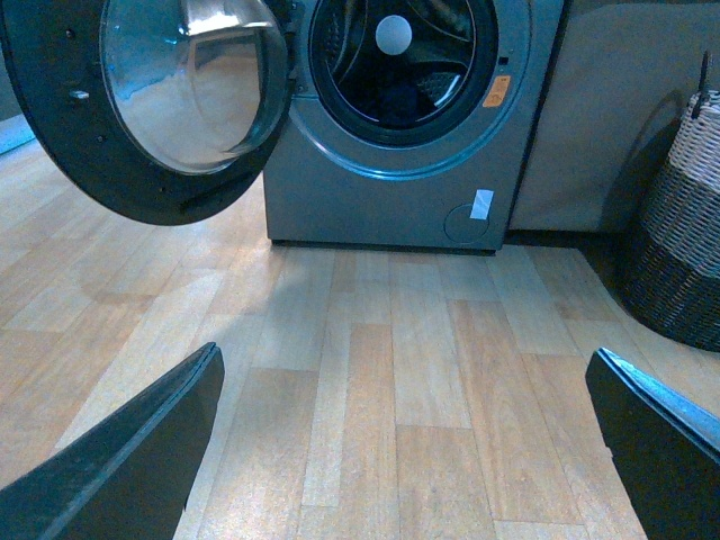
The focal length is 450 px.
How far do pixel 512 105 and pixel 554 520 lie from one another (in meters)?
0.773

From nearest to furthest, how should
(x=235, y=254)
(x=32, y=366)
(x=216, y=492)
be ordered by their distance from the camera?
1. (x=216, y=492)
2. (x=32, y=366)
3. (x=235, y=254)

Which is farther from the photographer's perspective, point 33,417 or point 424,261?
point 424,261

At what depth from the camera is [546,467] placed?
681 millimetres

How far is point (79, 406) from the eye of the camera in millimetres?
731

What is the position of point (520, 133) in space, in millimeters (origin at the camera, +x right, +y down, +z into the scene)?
(350, -312, 975)

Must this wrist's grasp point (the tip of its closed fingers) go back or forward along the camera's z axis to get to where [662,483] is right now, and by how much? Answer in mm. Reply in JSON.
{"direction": "back", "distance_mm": 22}

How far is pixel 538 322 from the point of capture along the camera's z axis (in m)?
0.973

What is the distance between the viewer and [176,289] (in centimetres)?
100.4

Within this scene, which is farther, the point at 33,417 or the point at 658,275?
the point at 658,275

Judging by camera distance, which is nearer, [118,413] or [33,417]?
[118,413]

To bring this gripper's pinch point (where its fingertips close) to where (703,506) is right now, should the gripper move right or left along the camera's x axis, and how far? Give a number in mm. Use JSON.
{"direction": "right", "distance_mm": 45}

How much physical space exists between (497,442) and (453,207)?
569mm

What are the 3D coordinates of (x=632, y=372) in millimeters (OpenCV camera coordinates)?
(55, 19, 89)

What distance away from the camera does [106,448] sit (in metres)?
0.068

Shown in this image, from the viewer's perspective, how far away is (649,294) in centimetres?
97.4

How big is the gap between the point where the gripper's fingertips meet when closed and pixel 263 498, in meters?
0.608

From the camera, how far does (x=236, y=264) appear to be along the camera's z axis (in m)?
1.094

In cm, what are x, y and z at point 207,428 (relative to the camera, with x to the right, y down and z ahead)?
(-3.2, 3.2, 9.3)

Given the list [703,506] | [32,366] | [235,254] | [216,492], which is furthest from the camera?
[235,254]

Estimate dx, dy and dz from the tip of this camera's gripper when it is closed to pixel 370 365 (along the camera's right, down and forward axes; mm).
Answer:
(10, 148, 745)

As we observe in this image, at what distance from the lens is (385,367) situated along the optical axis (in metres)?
0.846

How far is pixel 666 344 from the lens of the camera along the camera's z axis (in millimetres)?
933

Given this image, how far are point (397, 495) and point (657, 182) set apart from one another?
84.9 cm

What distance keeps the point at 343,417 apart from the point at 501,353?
35.0 centimetres

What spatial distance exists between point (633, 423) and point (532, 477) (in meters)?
0.674

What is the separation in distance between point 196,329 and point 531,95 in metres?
0.840
